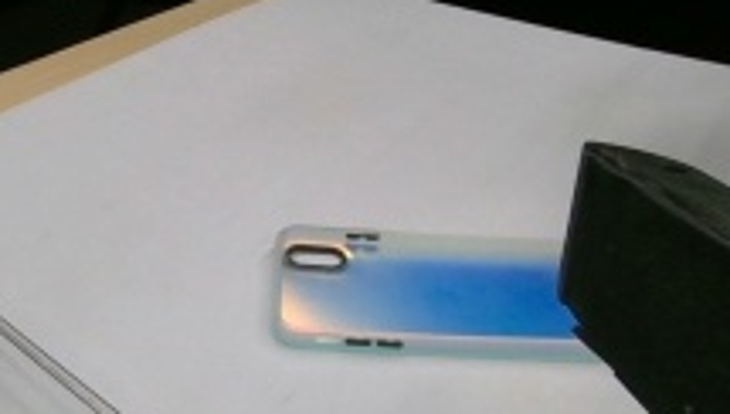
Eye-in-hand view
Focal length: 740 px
Input: What's the depth of the point at (219, 1) in this frame? No need to be exact. Write numbers in words.
Output: Seven hundred thirty-five millimetres.
Input: What's the depth of the point at (494, 164) in this frame? No need to be exact. Write numbers in words.
Output: Four hundred fifty-nine millimetres.
Input: What's the depth of the point at (344, 110) in this frame? No need to be exact. Write numbers in words.
Output: Five hundred four millimetres.
Input: What's the depth of the point at (456, 334) in this frame? No need to be exact. Write numbers in words.
Output: Three hundred thirty-two millimetres.
Input: What's the depth of the point at (694, 310) in this frame? No need to be exact. Write numbers in words.
Output: Eighty-six millimetres.
Input: What's the depth of the point at (531, 140) in this frame? No need to be exact. Write numbers in words.
Output: Four hundred eighty-seven millimetres.
Input: In the actual world, the point at (531, 140) is how far from the point at (694, 310)? No need to be exact. Write numbers in words.
Output: Four hundred ten millimetres.
Input: At what distance from the camera does the point at (354, 164) appear? No need to be exact. Write numbers in words.
Output: Four hundred forty-six millimetres.
